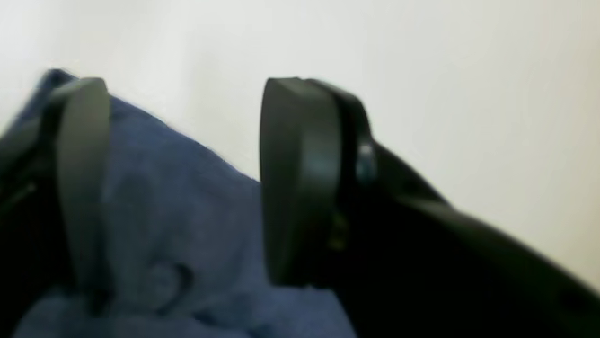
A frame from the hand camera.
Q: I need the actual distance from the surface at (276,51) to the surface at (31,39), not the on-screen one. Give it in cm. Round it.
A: 14 cm
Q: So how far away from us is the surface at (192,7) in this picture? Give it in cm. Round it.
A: 24 cm
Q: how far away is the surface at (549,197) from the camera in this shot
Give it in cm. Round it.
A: 59 cm
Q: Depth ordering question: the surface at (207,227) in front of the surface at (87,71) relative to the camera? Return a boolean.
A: false
